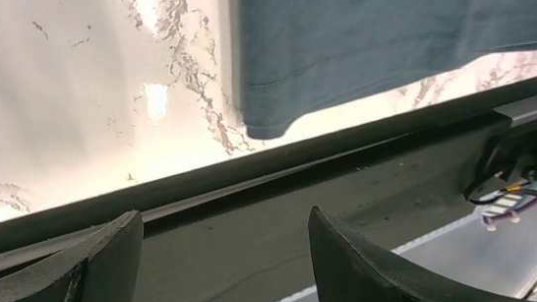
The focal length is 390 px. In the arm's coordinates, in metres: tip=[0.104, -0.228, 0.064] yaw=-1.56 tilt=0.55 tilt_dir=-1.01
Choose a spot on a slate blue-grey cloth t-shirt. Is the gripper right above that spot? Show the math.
Slate blue-grey cloth t-shirt: at (350, 18)
Where the gripper would land: (172, 153)
Gap right in the picture ≈ 0.098 m
Gap up in the picture ≈ 0.055 m
Picture right, in the arm's axes = (cos(yaw), sin(yaw)) = (cos(-1.56), sin(-1.56)) = (0.011, -1.000)
Picture up, in the arm's axes = (-sin(yaw), cos(yaw)) = (1.000, 0.011)
Move = gap right × picture right + gap up × picture up = 0.098 × (0.011, -1.000) + 0.055 × (1.000, 0.011) = (0.056, -0.097) m
Goal = tip + move = (0.104, -0.228) + (0.056, -0.097) = (0.160, -0.325) m
Length of the move = √(0.056² + (-0.097)²) = 0.112 m
Lined up (within 0.02 m)? 0.112 ≥ 0.02, so no
